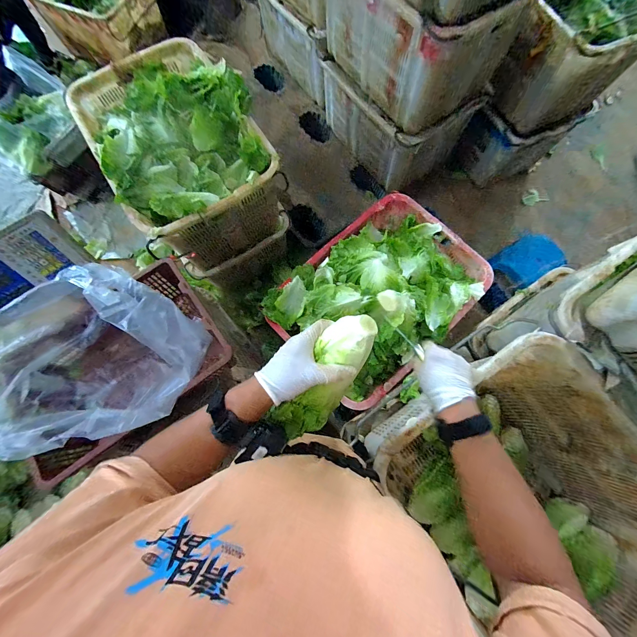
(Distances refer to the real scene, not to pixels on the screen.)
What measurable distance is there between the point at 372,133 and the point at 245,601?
1454 mm

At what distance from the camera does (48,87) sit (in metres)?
1.342

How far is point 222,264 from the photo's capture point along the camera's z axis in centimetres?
113.4

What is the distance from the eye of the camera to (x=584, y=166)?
1548mm

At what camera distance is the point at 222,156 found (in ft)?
2.790

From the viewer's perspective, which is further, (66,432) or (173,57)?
(173,57)

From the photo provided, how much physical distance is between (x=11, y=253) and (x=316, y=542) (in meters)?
0.791

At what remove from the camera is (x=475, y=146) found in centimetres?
137.6

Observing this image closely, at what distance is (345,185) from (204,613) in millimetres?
1582

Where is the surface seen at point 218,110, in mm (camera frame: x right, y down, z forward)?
(-307, -637, 836)

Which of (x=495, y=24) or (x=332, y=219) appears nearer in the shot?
(x=495, y=24)

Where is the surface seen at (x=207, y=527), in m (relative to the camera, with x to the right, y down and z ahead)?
(-0.086, 0.161, 0.210)

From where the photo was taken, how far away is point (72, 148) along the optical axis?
1.297 meters

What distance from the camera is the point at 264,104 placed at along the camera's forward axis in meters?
1.524

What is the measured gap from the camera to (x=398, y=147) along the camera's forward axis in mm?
1168

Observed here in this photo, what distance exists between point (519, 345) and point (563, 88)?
112.7 centimetres

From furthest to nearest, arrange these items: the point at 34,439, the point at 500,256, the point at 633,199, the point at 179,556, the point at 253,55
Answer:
the point at 253,55 > the point at 633,199 > the point at 500,256 > the point at 34,439 > the point at 179,556

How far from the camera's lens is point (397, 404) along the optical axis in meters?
0.808

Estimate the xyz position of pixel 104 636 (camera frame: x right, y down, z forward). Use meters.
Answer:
(-0.116, 0.173, 0.149)

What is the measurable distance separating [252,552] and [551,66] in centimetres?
156.7

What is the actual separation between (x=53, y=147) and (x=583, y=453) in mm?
2210

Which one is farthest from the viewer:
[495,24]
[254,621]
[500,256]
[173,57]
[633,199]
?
[633,199]

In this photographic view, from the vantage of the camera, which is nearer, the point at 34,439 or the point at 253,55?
the point at 34,439
